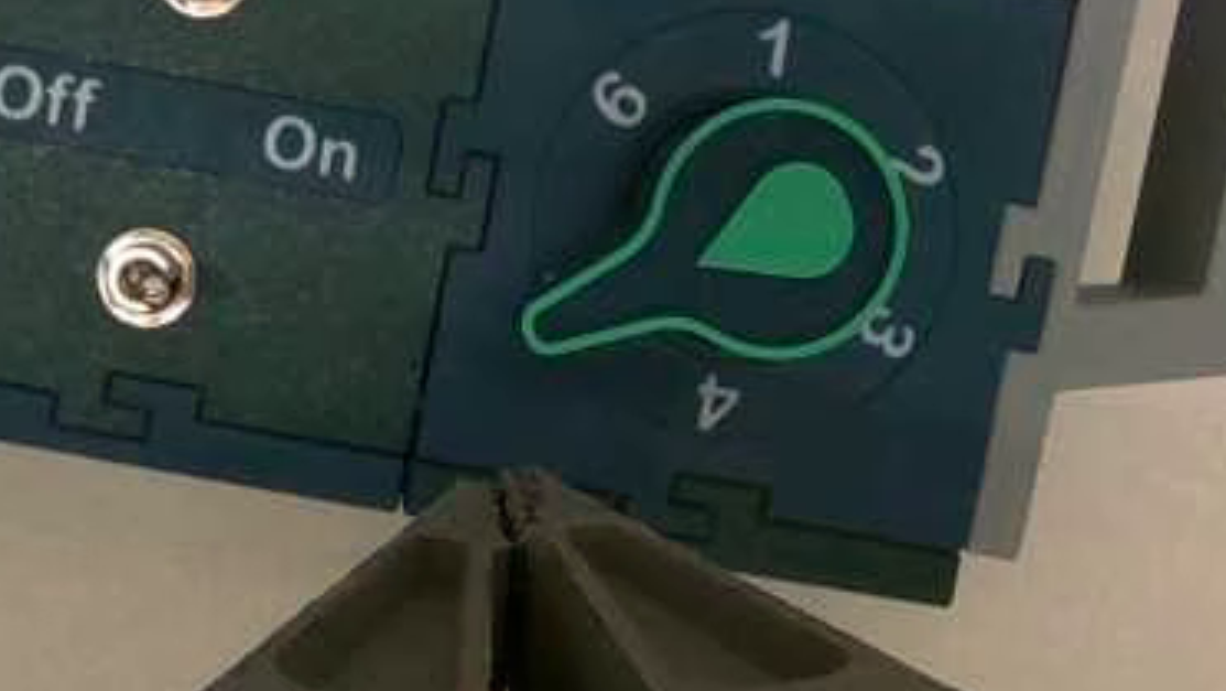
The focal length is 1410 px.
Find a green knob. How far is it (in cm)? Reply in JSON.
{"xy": [715, 246], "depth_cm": 22.8}
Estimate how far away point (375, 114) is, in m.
0.23
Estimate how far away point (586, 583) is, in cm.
10.7
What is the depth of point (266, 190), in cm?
23.6
